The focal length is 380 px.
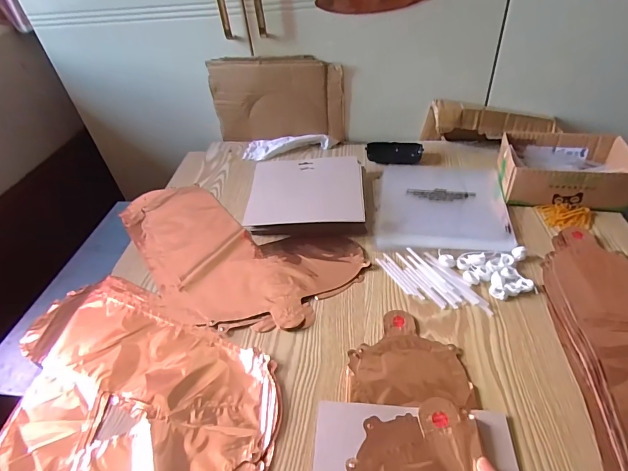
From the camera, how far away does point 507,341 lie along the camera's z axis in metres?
0.460

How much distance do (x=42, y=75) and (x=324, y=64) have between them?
33.89 inches

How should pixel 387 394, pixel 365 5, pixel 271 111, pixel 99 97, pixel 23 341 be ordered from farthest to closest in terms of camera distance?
pixel 99 97 > pixel 271 111 > pixel 365 5 > pixel 23 341 > pixel 387 394

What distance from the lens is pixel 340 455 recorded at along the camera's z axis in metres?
0.372

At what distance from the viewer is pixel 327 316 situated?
509 mm

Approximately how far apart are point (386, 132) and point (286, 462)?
2.190 feet

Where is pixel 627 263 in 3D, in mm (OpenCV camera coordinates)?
(434, 38, 525)

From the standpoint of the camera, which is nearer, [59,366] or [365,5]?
[59,366]

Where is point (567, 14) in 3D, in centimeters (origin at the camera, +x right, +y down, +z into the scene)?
(44.2, -38.6, 66.2)

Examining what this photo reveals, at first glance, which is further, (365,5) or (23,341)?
(365,5)

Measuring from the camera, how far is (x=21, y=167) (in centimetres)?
107.8

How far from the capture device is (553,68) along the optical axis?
72.6 cm

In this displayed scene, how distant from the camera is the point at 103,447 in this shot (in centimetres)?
40.8

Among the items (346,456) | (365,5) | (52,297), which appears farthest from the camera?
(365,5)

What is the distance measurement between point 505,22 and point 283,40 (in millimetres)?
408

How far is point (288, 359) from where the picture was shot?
467mm

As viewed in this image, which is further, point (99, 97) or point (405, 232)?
point (99, 97)

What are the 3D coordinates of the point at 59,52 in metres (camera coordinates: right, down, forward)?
(-0.575, -0.413, 0.856)

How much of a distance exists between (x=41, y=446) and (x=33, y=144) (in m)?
1.004

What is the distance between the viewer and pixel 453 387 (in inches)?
16.28

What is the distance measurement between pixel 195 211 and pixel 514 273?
21.43 inches

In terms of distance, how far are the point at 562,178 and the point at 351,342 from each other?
425 mm

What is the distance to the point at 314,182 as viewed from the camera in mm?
695
